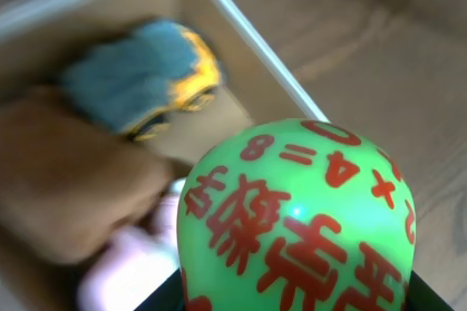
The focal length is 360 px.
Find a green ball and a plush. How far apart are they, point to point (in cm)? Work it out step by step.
Green ball: pixel (298, 207), depth ≈ 6.5 cm
Plush: pixel (67, 183), depth ≈ 19.1 cm
Gap in the image plane ≈ 12.0 cm
Depth gap = 19.1 − 6.5 = 12.6 cm
Straight-line distance = √(gap in the image plane² + depth gap²) = √(12.0² + 12.6²) = 17.4 cm
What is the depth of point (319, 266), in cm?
6.1
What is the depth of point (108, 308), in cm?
18.8
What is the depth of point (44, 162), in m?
0.189
